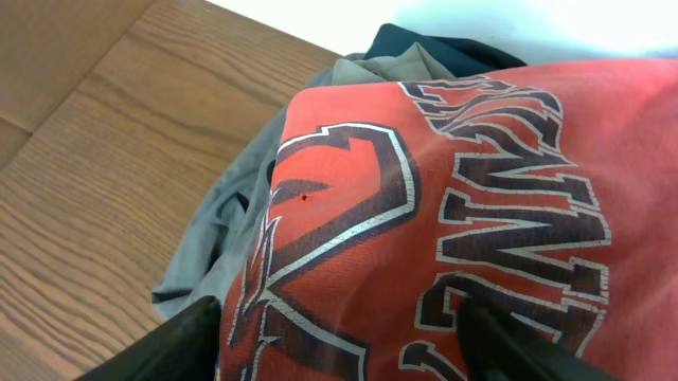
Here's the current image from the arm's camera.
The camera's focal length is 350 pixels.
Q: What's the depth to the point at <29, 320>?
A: 0.282 m
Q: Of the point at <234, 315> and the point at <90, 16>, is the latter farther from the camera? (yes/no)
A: Yes
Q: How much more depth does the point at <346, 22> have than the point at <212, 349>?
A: 0.240 m
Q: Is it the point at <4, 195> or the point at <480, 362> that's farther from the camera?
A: The point at <4, 195>
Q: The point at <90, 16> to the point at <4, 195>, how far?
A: 0.219 m
